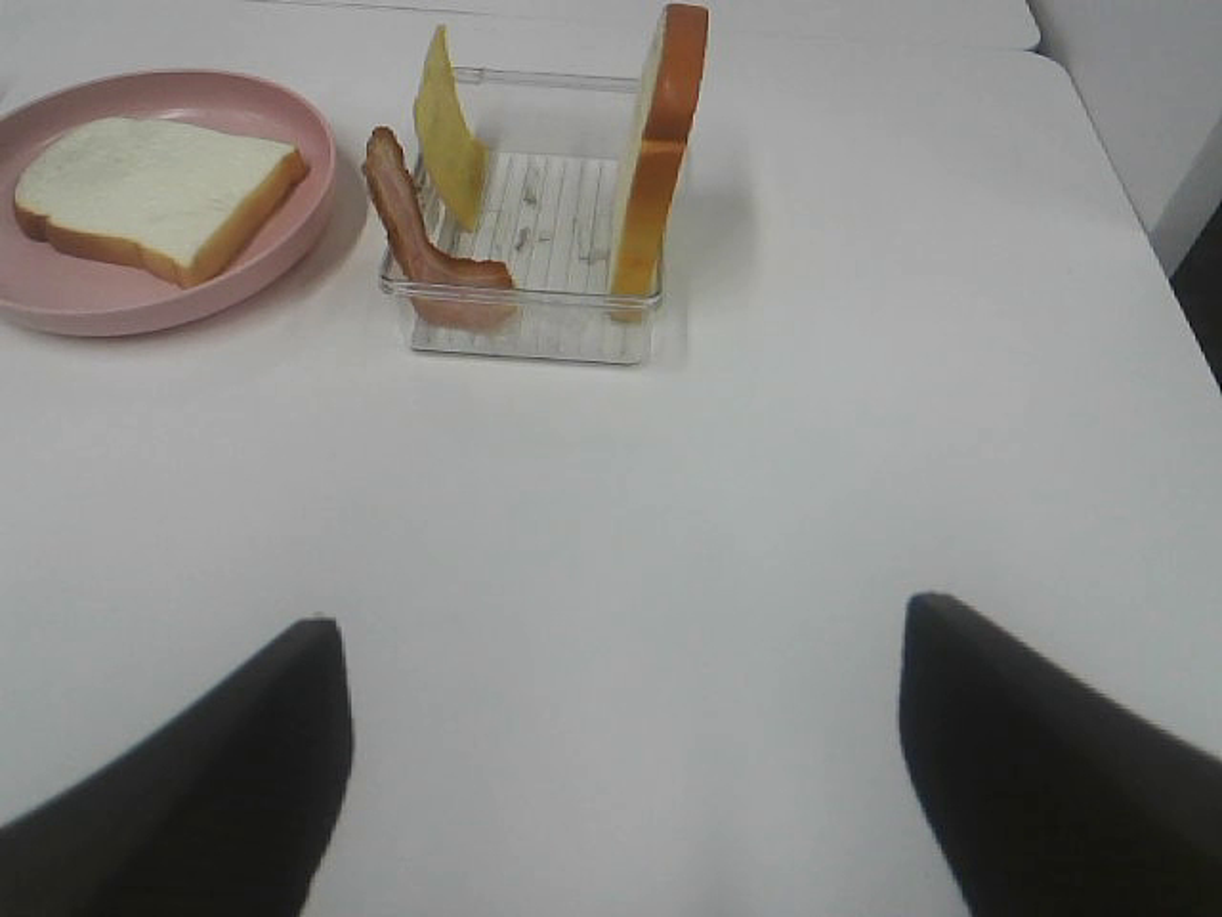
Query: Would the brown bacon strip sit on the right once the photo is rotated through 180 degrees?
Result: yes
Query: If a grasp were aimed at the exact centre of this view, on which side of the gripper would the brown bacon strip be, right or left?
Result: left
